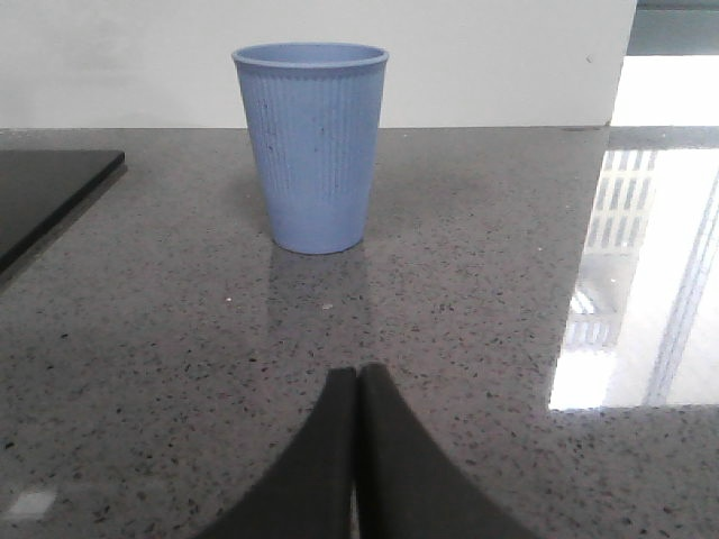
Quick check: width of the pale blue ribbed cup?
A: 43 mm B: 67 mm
B
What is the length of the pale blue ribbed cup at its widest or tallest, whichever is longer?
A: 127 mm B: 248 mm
A
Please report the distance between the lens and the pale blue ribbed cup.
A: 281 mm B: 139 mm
A
